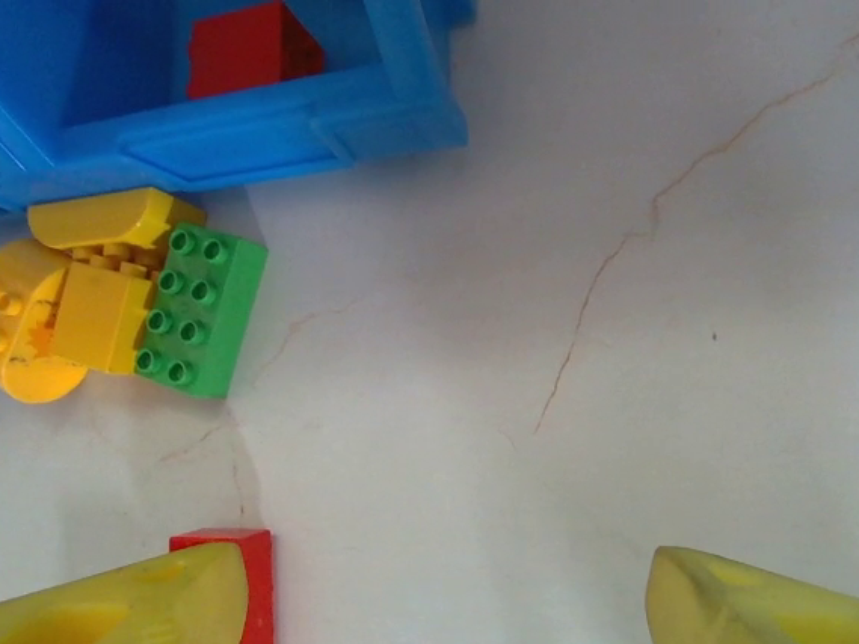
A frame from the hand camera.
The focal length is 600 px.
Is the green lego at (x=195, y=325) less than 10 millimetres in width?
Answer:
no
Within the camera frame, is the green lego at (x=195, y=325) situated up or down from the red lego at (x=252, y=46)?
Answer:
down
Please say which way the green lego at (x=195, y=325) must be moved horizontally for it to be centred in this photo.
Answer:
right
